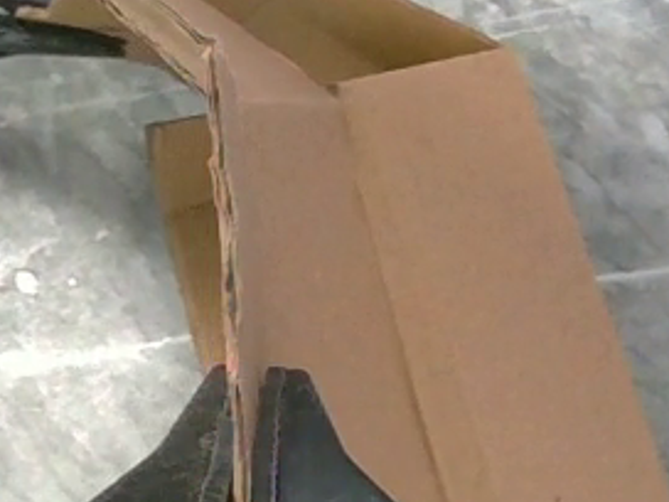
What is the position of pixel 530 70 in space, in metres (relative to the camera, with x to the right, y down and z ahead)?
(0.057, -0.053, 0.314)

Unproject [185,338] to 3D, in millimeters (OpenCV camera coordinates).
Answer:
(-45, 27, 325)

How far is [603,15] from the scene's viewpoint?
312 millimetres

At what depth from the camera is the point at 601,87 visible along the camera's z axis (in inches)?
12.22

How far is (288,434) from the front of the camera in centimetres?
11.3

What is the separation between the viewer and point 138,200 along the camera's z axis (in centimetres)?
33.0

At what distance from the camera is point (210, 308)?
317 millimetres

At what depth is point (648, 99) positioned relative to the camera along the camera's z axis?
0.31 meters

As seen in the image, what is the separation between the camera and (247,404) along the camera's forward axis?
12.3cm

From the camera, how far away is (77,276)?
1.088 ft

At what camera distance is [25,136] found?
1.110 ft

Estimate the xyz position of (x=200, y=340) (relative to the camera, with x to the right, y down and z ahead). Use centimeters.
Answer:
(-4.0, 2.7, 31.8)
